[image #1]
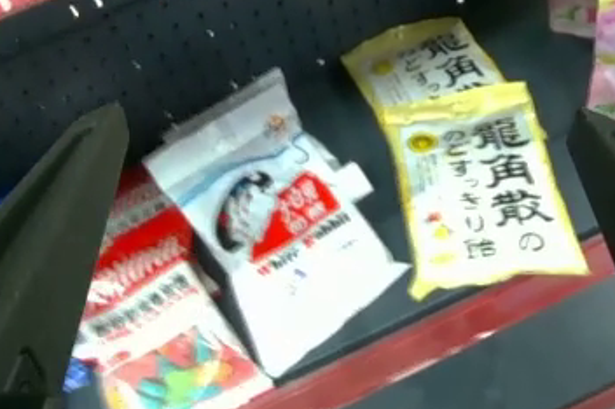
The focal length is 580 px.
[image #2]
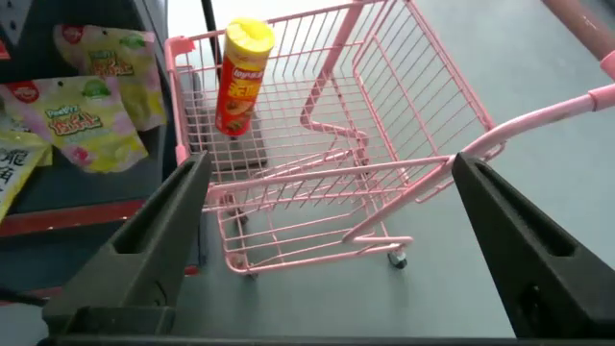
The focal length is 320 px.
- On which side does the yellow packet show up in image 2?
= left
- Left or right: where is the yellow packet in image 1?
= right
